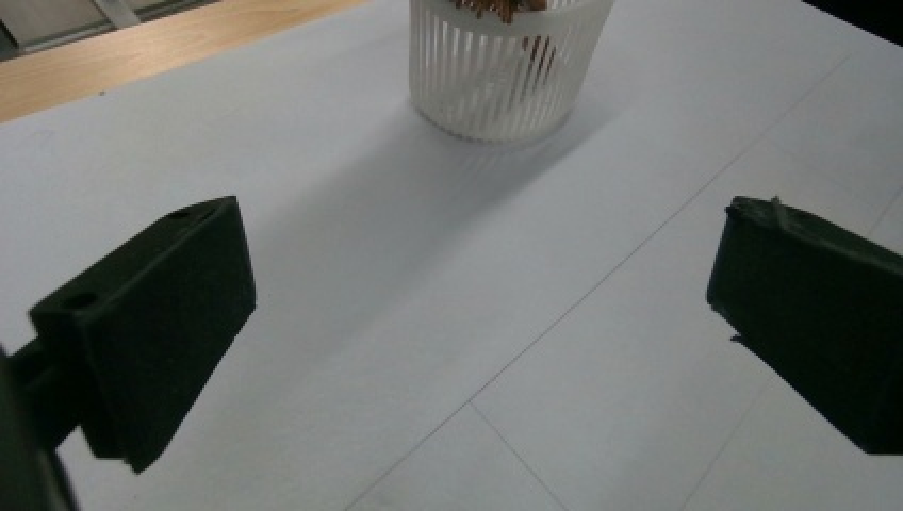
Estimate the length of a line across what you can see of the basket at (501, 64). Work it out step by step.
True size ≈ 11.3 cm
Opposite edges: (409, 71), (586, 71)
Size in the image = 586 - 409 = 177 px
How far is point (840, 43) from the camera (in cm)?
43.7
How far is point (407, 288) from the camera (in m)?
0.24
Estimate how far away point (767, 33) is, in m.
0.43
